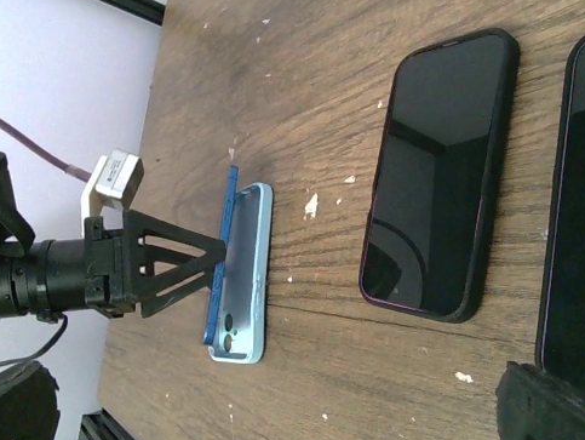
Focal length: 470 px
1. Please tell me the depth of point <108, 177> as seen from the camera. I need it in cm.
37.3 cm.
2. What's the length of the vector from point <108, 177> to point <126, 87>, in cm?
53.5 cm.
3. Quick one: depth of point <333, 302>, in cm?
31.6 cm.
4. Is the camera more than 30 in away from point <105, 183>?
No.
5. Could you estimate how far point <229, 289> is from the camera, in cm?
42.3 cm.
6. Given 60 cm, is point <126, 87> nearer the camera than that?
No.
